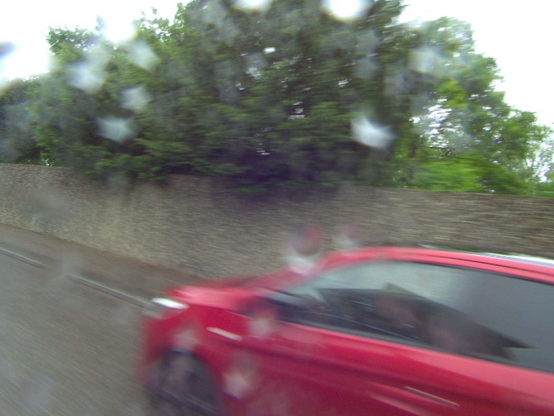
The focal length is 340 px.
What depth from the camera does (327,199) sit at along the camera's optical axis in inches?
249

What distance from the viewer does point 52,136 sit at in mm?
8324

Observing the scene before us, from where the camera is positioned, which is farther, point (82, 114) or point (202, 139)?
point (82, 114)

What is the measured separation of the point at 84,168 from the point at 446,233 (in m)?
8.68

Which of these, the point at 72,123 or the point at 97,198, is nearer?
the point at 72,123

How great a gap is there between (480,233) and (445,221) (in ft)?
1.59

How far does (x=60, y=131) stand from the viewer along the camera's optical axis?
8.82 metres

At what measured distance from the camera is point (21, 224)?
11644 millimetres

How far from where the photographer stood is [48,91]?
8.13 metres

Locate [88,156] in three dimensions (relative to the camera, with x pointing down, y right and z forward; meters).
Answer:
(-1.21, -4.64, 8.31)

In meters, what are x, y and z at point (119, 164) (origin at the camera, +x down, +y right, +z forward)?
(-1.04, -3.92, 8.40)

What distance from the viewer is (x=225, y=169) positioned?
20.0 ft

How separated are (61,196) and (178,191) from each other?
201 inches

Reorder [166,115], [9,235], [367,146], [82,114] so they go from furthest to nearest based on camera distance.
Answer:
1. [9,235]
2. [82,114]
3. [367,146]
4. [166,115]

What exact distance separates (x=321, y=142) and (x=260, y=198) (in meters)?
2.32

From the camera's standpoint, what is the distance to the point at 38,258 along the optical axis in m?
6.94

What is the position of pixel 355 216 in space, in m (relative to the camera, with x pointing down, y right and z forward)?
(0.14, 1.37, 5.99)

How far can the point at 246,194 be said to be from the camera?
6.37m

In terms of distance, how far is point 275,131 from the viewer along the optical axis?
573 cm

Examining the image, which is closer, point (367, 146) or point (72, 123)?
point (367, 146)

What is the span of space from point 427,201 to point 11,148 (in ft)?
52.6

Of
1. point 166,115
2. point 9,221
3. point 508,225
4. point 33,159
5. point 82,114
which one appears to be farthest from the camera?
point 33,159

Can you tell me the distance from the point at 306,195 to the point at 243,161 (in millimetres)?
1340
